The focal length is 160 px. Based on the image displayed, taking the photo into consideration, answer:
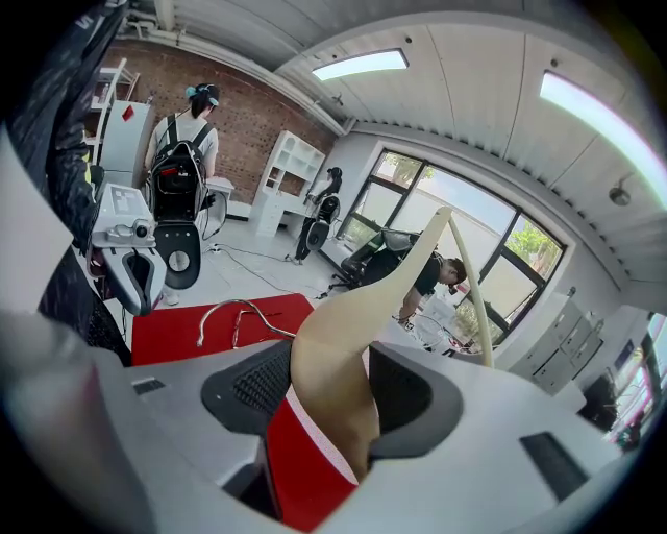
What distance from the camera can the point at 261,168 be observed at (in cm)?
270.1

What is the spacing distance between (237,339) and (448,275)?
137.3cm

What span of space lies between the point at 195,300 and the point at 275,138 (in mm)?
3077

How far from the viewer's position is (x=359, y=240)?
3.346 m

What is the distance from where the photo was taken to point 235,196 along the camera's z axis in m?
2.715

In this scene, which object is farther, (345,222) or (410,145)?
(345,222)

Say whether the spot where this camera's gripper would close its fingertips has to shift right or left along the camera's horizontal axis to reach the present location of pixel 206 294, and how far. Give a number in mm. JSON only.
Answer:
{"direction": "left", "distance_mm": 1205}

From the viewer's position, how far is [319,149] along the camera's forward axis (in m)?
3.156

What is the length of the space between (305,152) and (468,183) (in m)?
3.054

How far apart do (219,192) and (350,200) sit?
97.17 inches

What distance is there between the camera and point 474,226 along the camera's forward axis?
1.958 m

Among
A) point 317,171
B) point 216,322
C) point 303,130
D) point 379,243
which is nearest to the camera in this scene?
point 216,322

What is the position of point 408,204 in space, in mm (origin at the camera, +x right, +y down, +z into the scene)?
(1408, -1108, 2644)

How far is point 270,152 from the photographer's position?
261.8cm

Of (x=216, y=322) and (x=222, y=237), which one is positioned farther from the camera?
(x=222, y=237)

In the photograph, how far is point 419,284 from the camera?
1034 millimetres

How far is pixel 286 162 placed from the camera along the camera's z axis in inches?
105.96

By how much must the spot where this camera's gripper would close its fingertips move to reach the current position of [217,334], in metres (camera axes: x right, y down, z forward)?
(-0.309, 0.138, 0.259)

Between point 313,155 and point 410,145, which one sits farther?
point 313,155

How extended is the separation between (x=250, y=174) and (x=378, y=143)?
2.600 m

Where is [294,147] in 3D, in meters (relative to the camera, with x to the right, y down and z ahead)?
(-0.699, -2.244, 2.582)

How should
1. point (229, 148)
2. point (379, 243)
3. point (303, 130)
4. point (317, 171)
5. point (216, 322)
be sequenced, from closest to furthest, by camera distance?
point (216, 322), point (379, 243), point (229, 148), point (303, 130), point (317, 171)

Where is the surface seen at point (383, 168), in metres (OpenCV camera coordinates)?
(1.074, -2.008, 2.909)

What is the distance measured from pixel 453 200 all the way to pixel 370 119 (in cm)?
223.9

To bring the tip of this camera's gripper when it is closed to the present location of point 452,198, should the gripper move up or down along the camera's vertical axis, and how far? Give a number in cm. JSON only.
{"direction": "up", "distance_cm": 116.4}

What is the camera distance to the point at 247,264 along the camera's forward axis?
2.013 meters

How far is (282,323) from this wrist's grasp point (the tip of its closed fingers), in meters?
0.463
